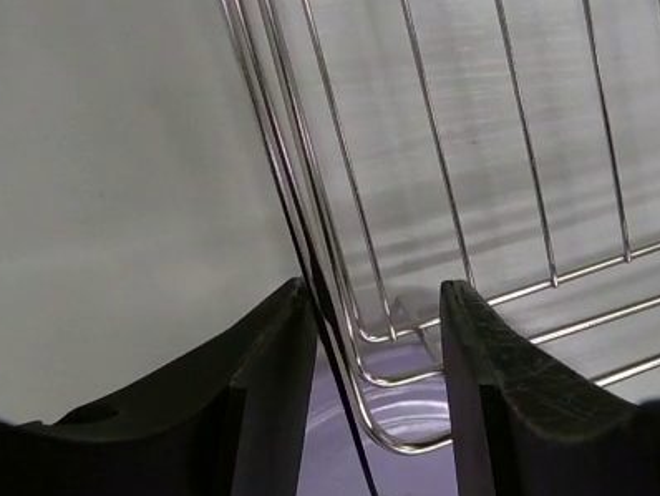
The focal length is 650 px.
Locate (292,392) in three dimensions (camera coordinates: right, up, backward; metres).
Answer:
(-0.006, -0.026, -0.118)

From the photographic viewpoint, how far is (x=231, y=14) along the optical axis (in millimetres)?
204

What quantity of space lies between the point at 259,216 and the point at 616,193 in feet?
0.430

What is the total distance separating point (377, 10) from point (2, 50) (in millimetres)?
113

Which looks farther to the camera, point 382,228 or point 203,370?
point 382,228

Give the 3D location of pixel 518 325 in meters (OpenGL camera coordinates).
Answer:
(0.071, -0.029, -0.240)

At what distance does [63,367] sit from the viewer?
22.0 centimetres

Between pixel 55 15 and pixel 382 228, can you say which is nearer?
pixel 55 15

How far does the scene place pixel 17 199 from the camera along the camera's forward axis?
20.8 cm

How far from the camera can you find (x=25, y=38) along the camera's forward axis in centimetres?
19.8

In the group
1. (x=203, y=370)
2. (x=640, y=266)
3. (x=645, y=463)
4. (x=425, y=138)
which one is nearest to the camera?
(x=645, y=463)

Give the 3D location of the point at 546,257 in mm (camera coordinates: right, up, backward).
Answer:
(81, -4, -235)

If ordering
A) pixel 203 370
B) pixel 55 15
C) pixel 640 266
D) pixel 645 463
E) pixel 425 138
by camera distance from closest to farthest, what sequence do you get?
pixel 645 463, pixel 203 370, pixel 55 15, pixel 425 138, pixel 640 266

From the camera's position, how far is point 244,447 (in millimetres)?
85

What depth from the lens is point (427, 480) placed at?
0.794 ft

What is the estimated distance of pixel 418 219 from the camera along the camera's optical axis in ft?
0.740

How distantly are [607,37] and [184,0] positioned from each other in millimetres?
145

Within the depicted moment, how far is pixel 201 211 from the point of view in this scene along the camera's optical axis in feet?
0.707

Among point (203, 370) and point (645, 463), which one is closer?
point (645, 463)

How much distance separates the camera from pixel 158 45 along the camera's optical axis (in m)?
0.203

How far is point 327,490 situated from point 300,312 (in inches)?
5.29

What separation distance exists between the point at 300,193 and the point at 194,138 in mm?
38
